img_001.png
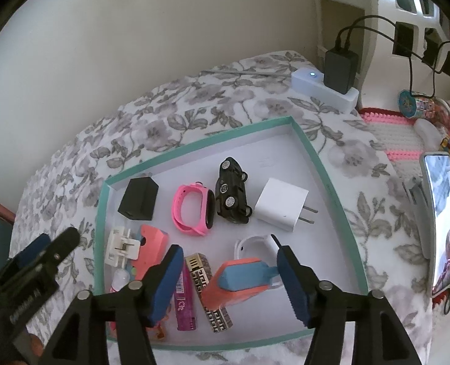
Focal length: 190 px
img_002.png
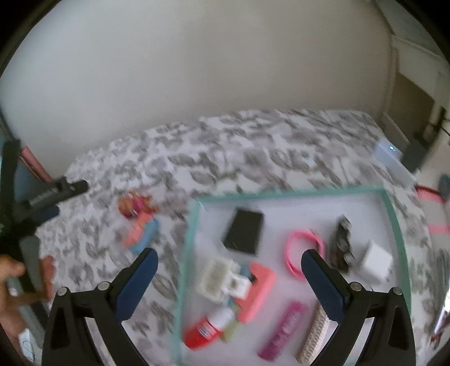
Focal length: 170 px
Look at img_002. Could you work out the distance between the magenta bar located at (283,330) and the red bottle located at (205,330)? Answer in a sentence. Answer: The distance is about 8.3 centimetres.
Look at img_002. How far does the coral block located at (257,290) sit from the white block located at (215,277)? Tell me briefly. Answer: Around 4.9 centimetres.
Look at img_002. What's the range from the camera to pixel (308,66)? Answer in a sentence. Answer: That's 31.4 centimetres.
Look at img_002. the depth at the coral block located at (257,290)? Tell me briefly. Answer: 16.6 centimetres, roughly.
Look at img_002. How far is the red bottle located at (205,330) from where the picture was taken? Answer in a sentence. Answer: The depth is 14.2 centimetres.
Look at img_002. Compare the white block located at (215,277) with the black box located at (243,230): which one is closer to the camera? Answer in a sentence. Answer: The white block is nearer the lens.
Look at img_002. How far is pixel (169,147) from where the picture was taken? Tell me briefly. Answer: Estimated at 39.7 centimetres.
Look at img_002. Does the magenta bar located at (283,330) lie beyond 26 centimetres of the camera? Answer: no
